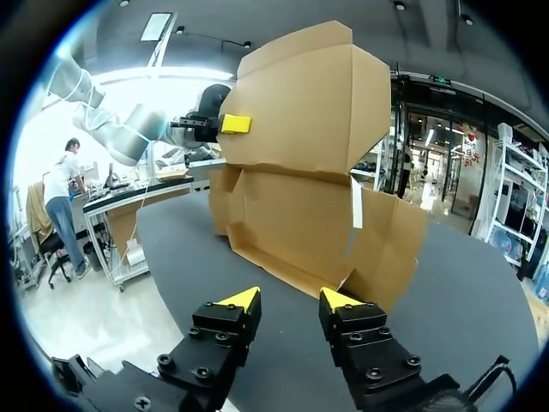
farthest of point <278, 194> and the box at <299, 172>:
point <278, 194>
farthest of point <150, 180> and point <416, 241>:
point <150, 180>
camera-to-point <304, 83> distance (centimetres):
15
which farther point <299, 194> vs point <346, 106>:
point <299, 194>
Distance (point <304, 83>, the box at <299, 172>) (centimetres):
10
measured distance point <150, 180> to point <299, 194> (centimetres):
132
